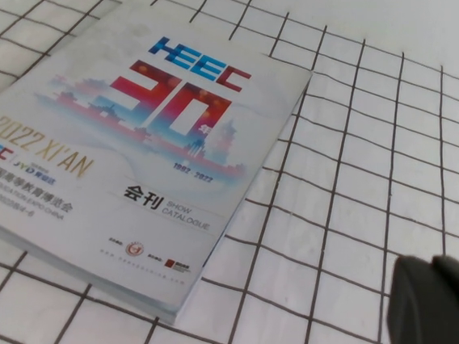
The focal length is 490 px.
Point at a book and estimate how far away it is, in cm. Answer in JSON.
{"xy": [130, 143], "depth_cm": 39.7}
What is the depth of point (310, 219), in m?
0.39
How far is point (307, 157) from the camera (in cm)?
43.9
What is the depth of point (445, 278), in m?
0.10
